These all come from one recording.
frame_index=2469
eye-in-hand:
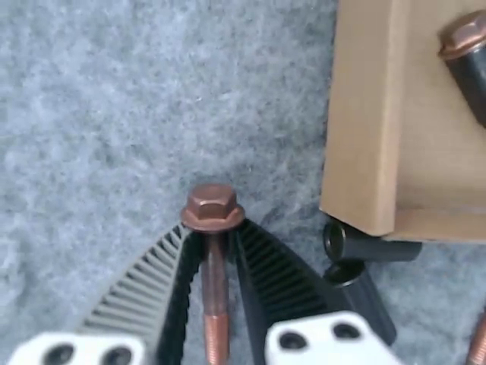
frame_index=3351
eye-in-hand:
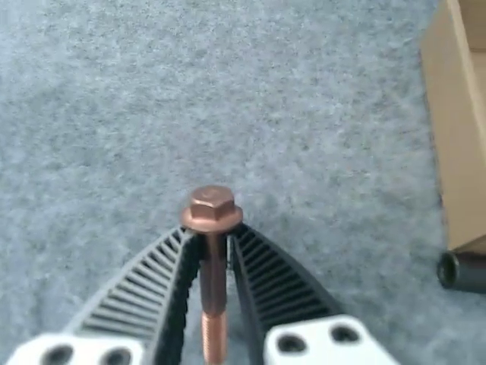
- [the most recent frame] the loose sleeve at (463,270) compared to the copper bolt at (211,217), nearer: The copper bolt.
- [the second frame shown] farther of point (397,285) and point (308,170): Point (308,170).
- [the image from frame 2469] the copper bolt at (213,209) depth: 110 mm.
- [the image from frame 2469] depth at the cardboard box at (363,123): 103 mm.
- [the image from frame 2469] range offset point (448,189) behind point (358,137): 33 mm.
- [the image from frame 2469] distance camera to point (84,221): 122 mm.
